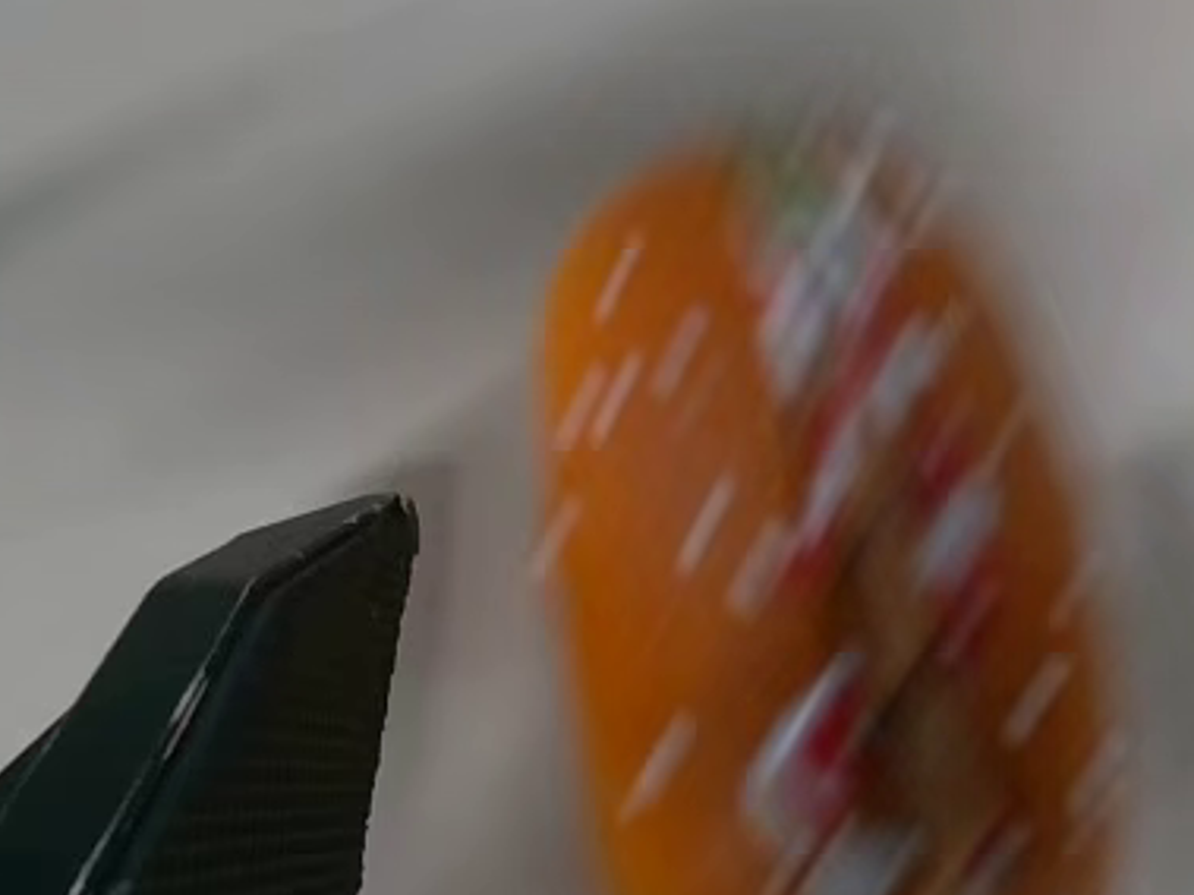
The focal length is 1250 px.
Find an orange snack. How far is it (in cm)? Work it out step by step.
Position in the image: (814, 549)
Endpoints: (575, 675), (1078, 571)
Span in the image = √((1078 − 575)² + (675 − 571)²) = 514 px
Real span ≈ 4.1 cm
Depth = focal length × real span ÷ span in the image = 1250 × 4.1 ÷ 514 = 10.0 cm
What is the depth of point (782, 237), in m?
0.11
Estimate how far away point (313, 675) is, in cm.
7.7
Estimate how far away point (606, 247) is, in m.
0.11
